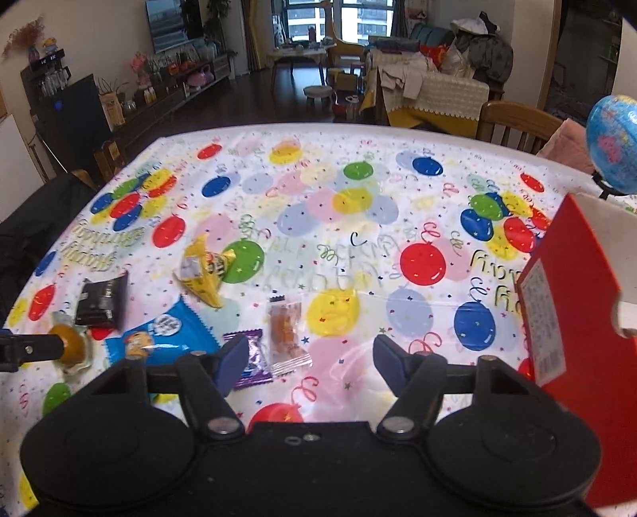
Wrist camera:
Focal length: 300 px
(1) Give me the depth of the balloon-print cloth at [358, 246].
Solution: 27.0 centimetres
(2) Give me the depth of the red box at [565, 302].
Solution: 15.0 centimetres
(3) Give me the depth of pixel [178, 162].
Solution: 40.8 centimetres
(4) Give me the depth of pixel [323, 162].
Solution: 37.1 centimetres
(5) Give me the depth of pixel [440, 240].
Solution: 27.2 centimetres
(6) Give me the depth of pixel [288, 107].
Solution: 248.2 centimetres
